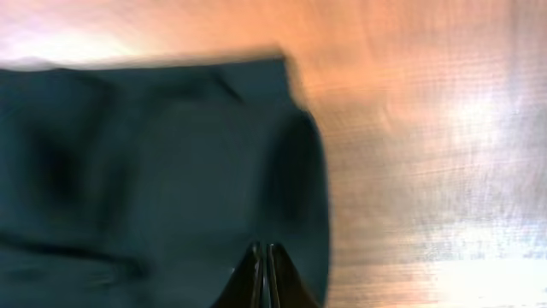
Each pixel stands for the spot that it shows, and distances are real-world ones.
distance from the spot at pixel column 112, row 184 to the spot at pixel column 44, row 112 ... 7.1 cm
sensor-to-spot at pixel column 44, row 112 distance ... 19.8 cm
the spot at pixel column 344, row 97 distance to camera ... 17.5 cm
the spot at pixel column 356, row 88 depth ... 17.4 cm
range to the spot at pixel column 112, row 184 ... 20.1 cm
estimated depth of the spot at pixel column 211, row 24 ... 17.8 cm
